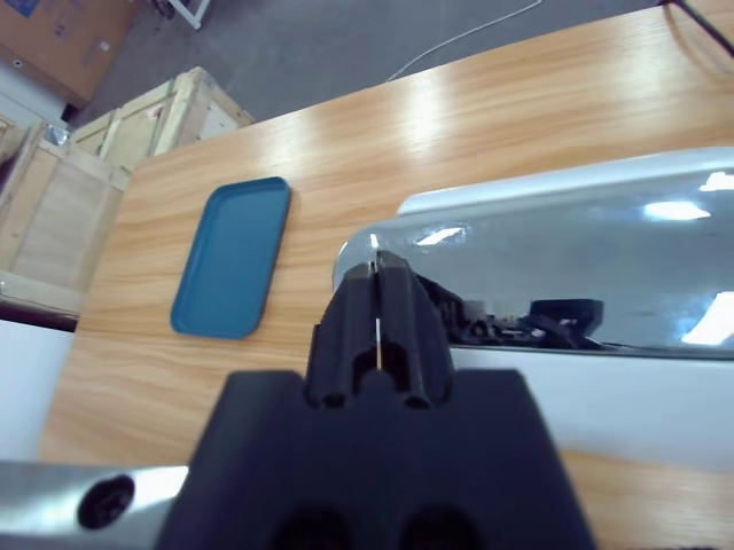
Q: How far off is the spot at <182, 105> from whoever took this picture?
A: around 108.3 centimeters
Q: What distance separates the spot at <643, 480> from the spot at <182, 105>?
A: around 137.9 centimeters
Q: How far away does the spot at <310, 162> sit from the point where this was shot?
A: around 46.5 centimeters
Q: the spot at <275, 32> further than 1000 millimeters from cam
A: yep
